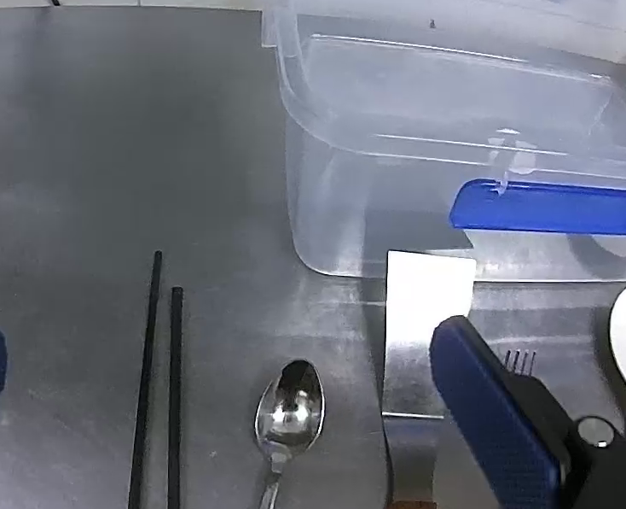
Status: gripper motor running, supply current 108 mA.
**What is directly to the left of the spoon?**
Two black chopsticks

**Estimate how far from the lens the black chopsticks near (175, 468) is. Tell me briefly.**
26.8 centimeters, roughly.

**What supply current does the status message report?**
The status message reports a supply current of 108 mA.

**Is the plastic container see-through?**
Yes, it is.

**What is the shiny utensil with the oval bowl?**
A spoon

